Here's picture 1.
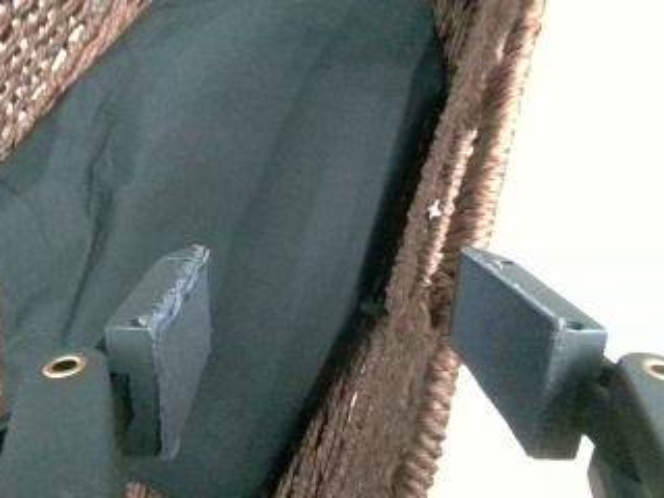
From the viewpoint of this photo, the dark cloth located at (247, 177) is 21.5 cm away.
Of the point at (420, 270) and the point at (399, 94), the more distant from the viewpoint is the point at (399, 94).
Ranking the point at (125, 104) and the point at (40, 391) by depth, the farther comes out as the point at (125, 104).
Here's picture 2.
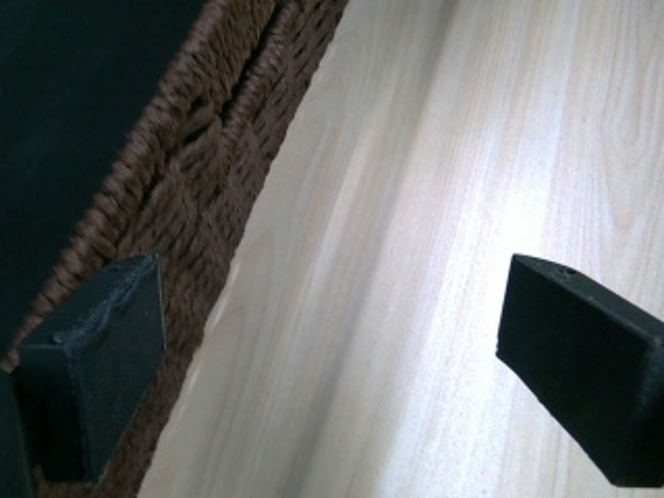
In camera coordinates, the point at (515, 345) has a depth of 9.8 cm.
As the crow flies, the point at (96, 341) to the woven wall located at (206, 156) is 9.3 cm.
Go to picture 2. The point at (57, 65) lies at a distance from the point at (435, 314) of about 21.5 cm.
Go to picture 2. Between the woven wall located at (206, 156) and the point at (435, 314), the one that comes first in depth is the woven wall located at (206, 156).
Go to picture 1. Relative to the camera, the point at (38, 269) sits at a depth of 21.2 cm.
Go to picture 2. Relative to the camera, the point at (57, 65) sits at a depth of 20.1 cm.
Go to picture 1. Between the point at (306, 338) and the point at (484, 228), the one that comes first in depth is the point at (484, 228).
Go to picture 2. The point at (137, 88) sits 20.7 cm from the camera.
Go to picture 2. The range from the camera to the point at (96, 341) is 6.4 cm.
